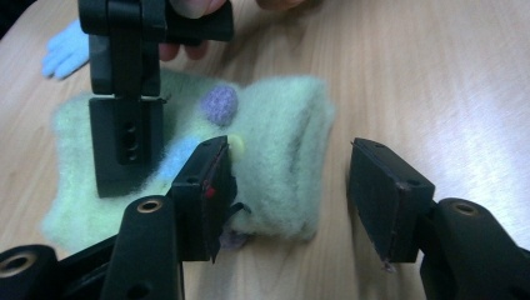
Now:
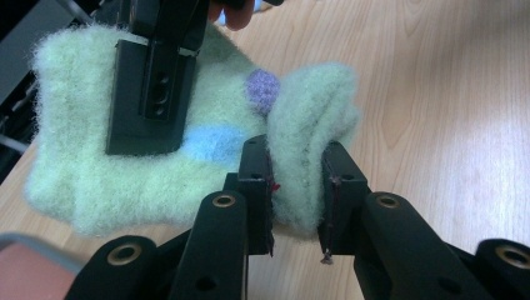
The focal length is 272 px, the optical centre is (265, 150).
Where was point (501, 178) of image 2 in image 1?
out of view
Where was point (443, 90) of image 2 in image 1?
[359, 134]
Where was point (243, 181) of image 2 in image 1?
on the gripper
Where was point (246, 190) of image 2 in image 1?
on the gripper
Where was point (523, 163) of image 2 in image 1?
out of view
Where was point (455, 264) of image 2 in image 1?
on the gripper
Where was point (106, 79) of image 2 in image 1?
moved
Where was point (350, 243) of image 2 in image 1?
on the gripper
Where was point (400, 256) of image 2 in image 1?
on the gripper
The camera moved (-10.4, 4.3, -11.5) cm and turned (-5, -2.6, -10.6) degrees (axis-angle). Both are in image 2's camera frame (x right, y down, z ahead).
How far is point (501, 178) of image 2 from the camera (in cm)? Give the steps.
Match in image 1: out of view, so can't triangulate
Depth by eye ≈ 18.8 cm
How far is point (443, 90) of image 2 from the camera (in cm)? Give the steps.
Match in image 1: (359, 134)
Lens distortion: small
Corrected for the turn = (359, 134) rotated by (5, 2.6, 10.6) degrees = (377, 129)
Shift in x = 377 - 443 = -66 px
Pixels from centre = 377 - 265 = 112 px
Depth = (focal length · move right - pixels from centre · move ahead) / shift = (272 · (-10.4) - 112 · (-11.5)) / (-66) = (-2828.8 - (-1288)) / (-66) = -1540.8 / (-66) = 23.3 cm
